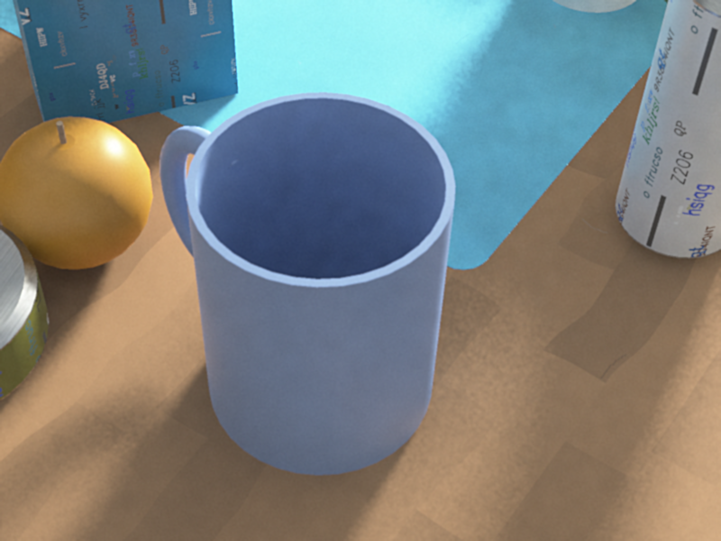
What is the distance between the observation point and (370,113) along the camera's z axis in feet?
1.437

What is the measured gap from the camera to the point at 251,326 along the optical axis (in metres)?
0.407

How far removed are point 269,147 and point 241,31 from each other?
19.9 cm

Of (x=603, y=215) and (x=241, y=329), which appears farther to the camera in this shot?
(x=603, y=215)

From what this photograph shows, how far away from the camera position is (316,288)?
38.3 centimetres

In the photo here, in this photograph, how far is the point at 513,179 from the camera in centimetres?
56.8

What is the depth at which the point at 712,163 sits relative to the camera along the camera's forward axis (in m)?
0.492

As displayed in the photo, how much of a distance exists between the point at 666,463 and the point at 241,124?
0.204 meters

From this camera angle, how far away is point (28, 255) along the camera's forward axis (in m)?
0.491

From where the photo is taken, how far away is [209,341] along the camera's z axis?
44.4cm

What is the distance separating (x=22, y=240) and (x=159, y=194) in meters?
0.077

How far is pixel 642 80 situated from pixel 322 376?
279 mm

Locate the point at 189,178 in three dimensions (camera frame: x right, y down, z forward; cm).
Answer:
(-5.6, -3.0, 41.0)

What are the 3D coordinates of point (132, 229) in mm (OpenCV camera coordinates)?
(-93, -17, 507)

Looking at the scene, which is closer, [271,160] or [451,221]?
[451,221]

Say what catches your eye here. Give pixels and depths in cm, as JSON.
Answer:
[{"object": "mug", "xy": [315, 219], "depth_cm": 48.5}]

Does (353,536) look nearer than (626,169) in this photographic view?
Yes

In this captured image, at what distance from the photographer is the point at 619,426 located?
48.5 cm
